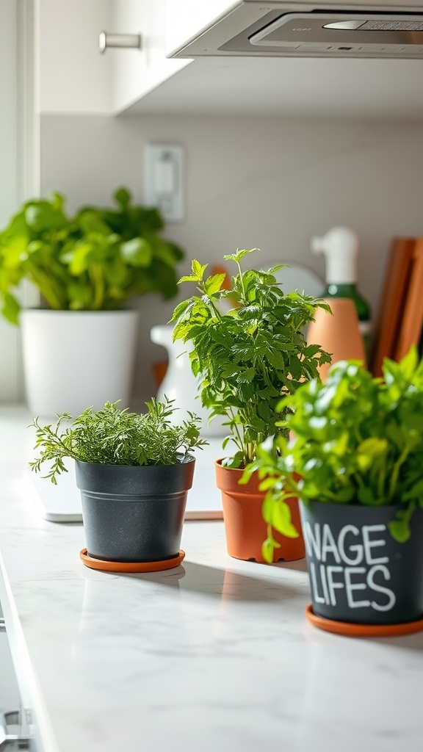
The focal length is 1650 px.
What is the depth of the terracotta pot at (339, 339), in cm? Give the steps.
Opposite edges: (326, 299), (349, 360)
Actual size ≈ 9.2 cm
Size in pixels = √((349 - 326)² + (360 - 299)²) = 65 px
Depth = focal length × actual size / size in pixels = 1650 × 9.2 / 65 = 233.5 cm
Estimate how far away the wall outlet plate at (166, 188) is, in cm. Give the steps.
Opposite edges: (167, 144), (167, 223)
Actual size ≈ 13.7 cm
Size in pixels = 223 - 144 = 79 px
Depth = focal length × actual size / size in pixels = 1650 × 13.7 / 79 = 286.1 cm
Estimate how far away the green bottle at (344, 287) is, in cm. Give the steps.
Opposite edges: (335, 227), (368, 359)
Actual size ≈ 23.0 cm
Size in pixels = √((368 - 335)² + (359 - 227)²) = 136 px
Depth = focal length × actual size / size in pixels = 1650 × 23.0 / 136 = 279.0 cm
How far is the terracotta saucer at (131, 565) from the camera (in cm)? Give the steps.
Opposite edges: (80, 559), (183, 560)
Actual size ≈ 10.3 cm
Size in pixels = √((183 - 80)² + (560 - 559)²) = 103 px
Depth = focal length × actual size / size in pixels = 1650 × 10.3 / 103 = 165.0 cm
